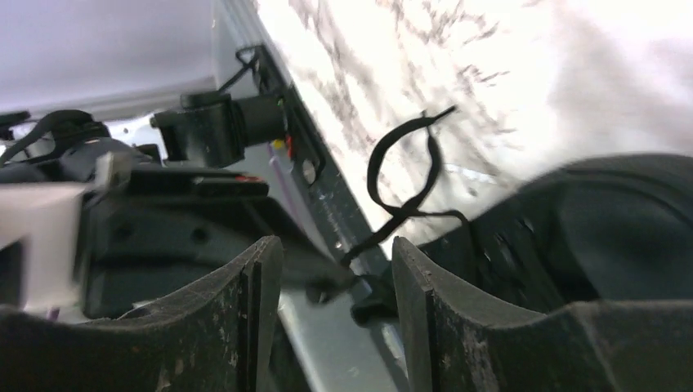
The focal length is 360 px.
In this picture, how far from the camera is the spot at pixel (x=324, y=340)? A rough figure will do.
65 cm.

Depth of the spot at pixel (x=188, y=108) from the viewer? A rough figure will do.
38 cm.

Can you tell if the spot at pixel (x=67, y=209) is closer to the camera than the spot at pixel (x=320, y=329)?
Yes.

Depth reading at the spot at pixel (x=438, y=234)? A rough figure will do.
29 cm.

What's the distance to the spot at pixel (x=635, y=170) from the camera position? A rough figure will do.
13 cm.

distance from camera to the spot at pixel (x=581, y=89)? A rough figure will do.
17 cm.

